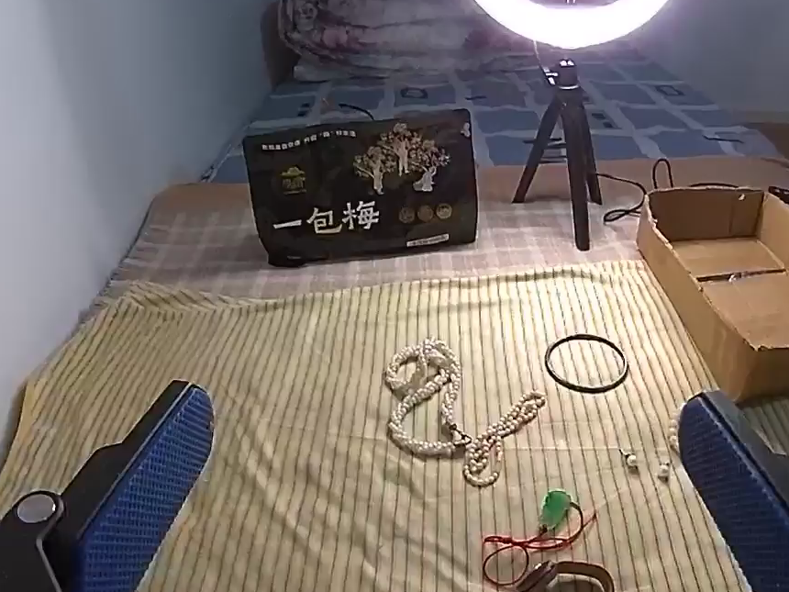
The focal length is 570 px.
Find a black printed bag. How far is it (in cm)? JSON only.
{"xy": [363, 196], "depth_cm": 58.2}
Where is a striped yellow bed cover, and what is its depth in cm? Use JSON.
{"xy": [272, 532], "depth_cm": 31.8}
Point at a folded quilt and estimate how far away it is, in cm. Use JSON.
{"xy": [363, 18], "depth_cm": 124.0}
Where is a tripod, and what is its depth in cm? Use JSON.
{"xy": [570, 108], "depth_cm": 59.4}
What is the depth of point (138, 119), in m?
0.665
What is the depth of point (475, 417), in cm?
40.8
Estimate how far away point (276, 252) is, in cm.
59.2
